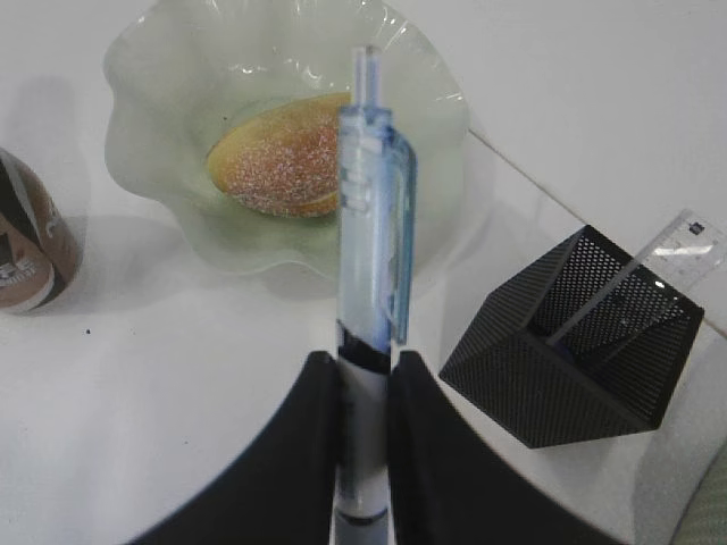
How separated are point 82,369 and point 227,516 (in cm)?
27.5

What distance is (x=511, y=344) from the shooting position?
0.860 feet

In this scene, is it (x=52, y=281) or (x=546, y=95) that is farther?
(x=546, y=95)

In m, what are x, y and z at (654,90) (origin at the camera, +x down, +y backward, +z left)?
(-0.140, -0.489, -0.251)

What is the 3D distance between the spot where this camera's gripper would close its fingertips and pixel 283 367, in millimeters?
213

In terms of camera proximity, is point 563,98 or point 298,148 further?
point 563,98

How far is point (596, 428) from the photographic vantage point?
10.70 inches

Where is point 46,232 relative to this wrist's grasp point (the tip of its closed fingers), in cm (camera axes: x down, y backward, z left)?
(-3.4, -13.7, 14.5)

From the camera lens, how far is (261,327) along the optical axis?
33.1 cm

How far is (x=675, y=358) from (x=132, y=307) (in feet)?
0.933

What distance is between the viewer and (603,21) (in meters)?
0.509

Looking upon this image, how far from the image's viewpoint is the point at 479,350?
29.0 cm

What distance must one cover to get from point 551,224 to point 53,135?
13.36 inches

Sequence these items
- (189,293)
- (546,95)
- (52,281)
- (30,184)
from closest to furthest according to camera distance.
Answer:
(30,184) < (52,281) < (189,293) < (546,95)

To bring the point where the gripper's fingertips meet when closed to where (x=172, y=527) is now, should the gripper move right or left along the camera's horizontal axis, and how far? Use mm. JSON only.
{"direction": "left", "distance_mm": 20}

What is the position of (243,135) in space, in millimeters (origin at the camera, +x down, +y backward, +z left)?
(-65, -314, 68)

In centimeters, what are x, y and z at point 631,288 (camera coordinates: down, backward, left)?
(2.0, -29.1, -13.8)

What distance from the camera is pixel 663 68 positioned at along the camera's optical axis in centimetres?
50.2

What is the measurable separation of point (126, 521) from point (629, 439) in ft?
0.970

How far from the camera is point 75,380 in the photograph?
29.9cm

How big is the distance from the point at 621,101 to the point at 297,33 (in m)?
0.278

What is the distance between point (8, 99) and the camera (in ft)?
1.162

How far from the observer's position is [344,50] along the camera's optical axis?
1.294 ft

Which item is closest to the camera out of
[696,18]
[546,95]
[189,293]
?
[189,293]

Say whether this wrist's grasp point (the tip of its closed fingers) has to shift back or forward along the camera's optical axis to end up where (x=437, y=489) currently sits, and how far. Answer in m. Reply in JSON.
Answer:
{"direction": "back", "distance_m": 0.051}

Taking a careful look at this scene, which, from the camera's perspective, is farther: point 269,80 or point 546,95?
point 546,95

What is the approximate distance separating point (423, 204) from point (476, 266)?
63mm
